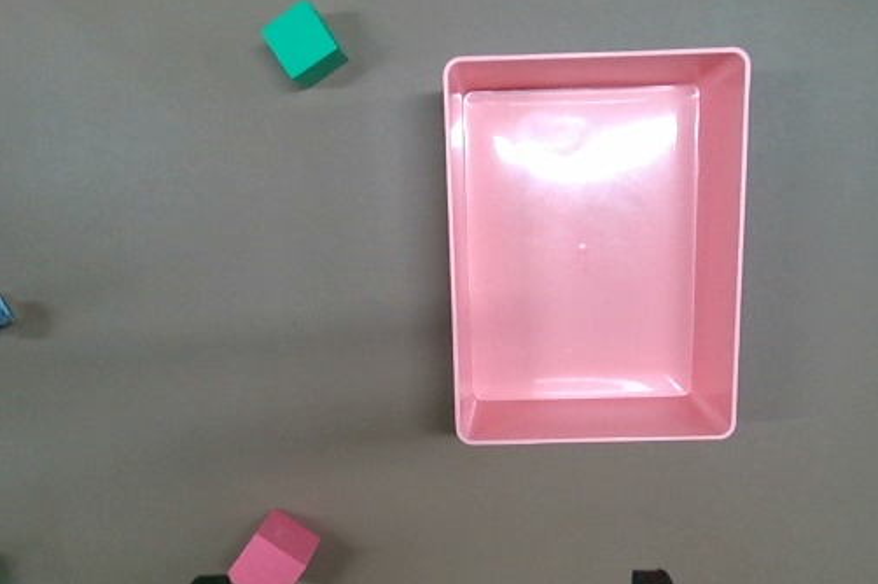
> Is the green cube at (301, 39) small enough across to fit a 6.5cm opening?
yep
